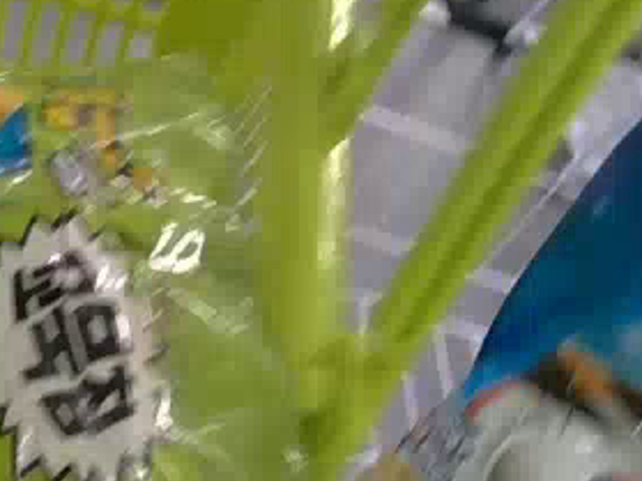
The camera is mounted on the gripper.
Input: I need the actual distance from the spot at (631, 410) to the spot at (576, 254), not the on-screen one. Report lengths in centimetres.
Output: 7.1
Input: Can you tell how far the spot at (470, 79) is from the camera? Report lengths in centimetres.
Output: 232.3
Input: What depth does the camera see the spot at (548, 318) at? Report lengths in centimetres.
Output: 37.2
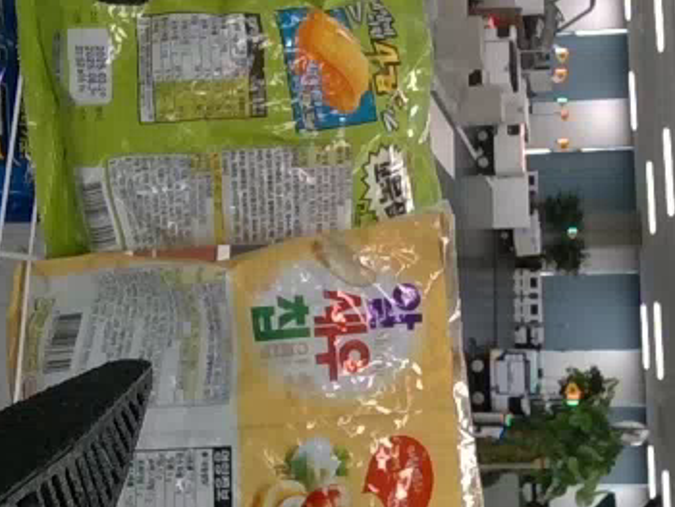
Input: I need the actual distance from the green bag at (228, 106) to the spot at (191, 432), not the on-screen one. Report lengths in centimetres.
Output: 16.6
Input: Can you tell how far the green bag at (228, 106) is from the camera? Report lengths in centimetres.
Output: 40.9
Input: What depth does the camera see the spot at (321, 494) at? Report lengths in centimetres.
Output: 38.8
